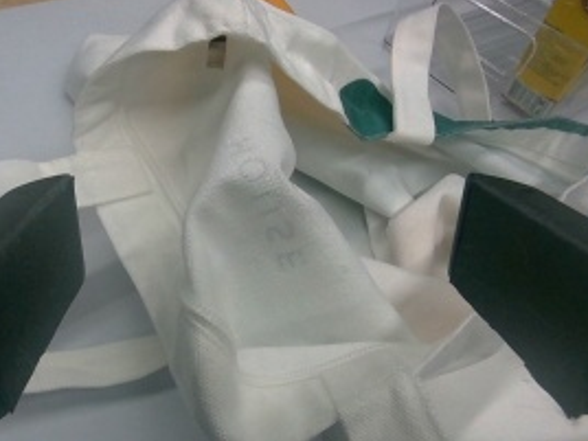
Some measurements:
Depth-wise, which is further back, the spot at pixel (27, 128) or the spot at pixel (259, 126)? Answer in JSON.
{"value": "spot at pixel (27, 128)"}
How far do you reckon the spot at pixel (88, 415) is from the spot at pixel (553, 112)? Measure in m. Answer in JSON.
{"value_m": 0.363}
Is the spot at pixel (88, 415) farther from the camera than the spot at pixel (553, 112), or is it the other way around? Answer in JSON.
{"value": "spot at pixel (553, 112)"}
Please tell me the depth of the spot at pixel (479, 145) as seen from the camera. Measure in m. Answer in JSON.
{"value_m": 0.299}
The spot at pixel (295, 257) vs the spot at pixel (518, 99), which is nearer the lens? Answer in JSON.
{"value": "spot at pixel (295, 257)"}
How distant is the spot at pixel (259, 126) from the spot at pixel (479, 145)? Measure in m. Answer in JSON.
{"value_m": 0.180}
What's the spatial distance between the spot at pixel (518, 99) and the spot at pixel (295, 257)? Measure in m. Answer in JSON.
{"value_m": 0.288}
